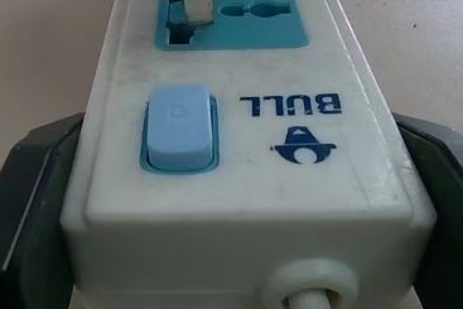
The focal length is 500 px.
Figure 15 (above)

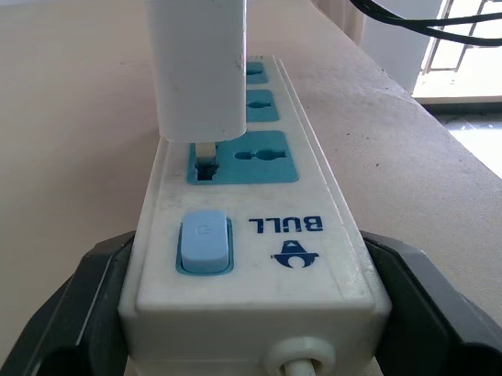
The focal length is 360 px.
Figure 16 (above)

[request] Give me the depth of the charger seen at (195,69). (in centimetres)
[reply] 8.4
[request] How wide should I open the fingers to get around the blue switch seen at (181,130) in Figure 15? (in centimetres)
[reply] 1.2
